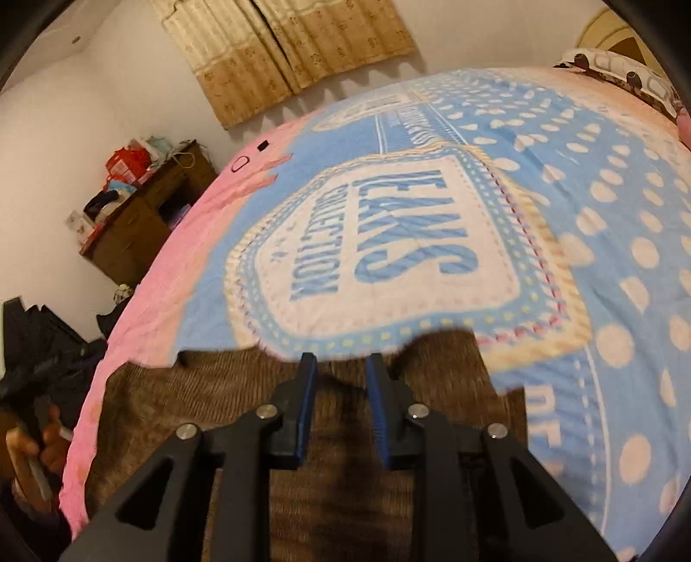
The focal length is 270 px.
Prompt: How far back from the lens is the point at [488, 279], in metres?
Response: Roughly 0.156 m

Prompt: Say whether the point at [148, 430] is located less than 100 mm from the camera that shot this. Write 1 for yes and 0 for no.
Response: 0

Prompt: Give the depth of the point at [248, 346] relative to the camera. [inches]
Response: Roughly 8.3 in

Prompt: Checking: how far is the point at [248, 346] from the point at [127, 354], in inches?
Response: Roughly 10.4 in

